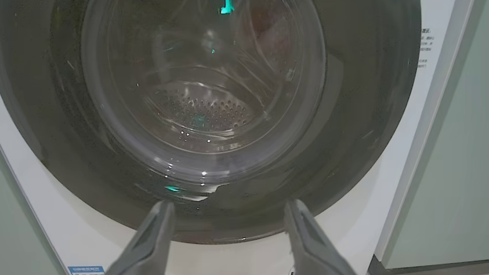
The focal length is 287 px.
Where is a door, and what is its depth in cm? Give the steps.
Position in the image: (30, 118)
Opposite edges: (6, 109), (404, 109)
Size in pixels = 404 - 6 = 398 px
Physical size ≈ 48.0 cm
Depth = focal length × physical size / size in pixels = 287 × 48.0 / 398 = 34.6 cm
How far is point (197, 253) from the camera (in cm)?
53.8
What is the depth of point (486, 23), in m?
0.341
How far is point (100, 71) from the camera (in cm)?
37.0
